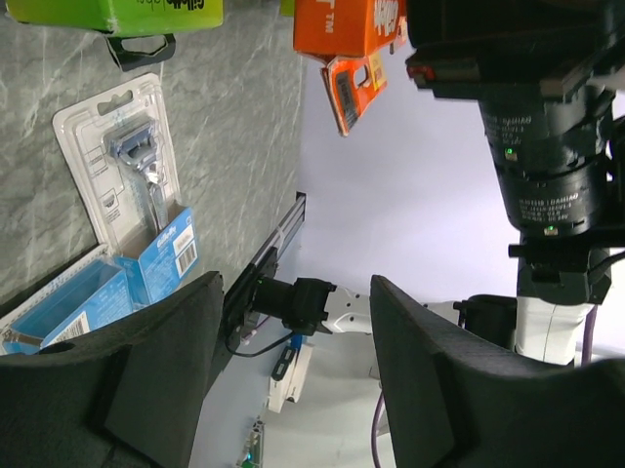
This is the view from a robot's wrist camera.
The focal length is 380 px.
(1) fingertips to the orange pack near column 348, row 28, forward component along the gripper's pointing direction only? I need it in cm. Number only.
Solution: 4.5
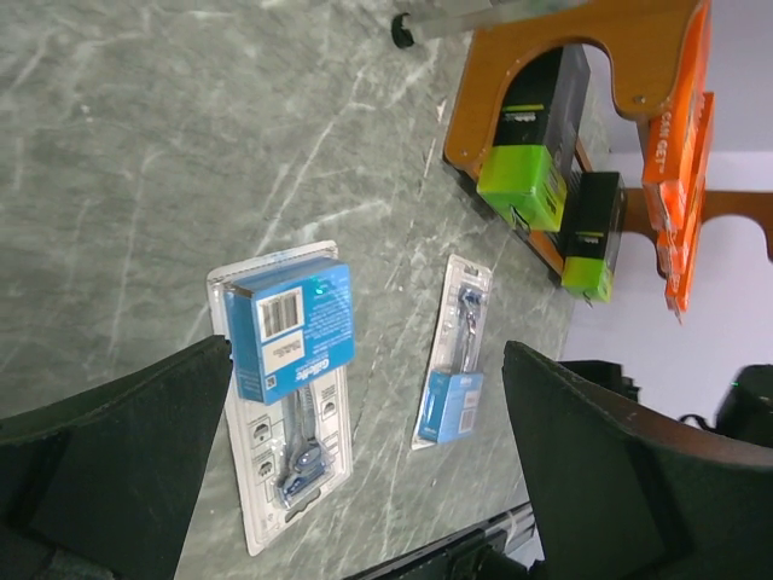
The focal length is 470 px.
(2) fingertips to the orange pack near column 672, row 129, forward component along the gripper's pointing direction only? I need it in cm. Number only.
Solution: 22.7
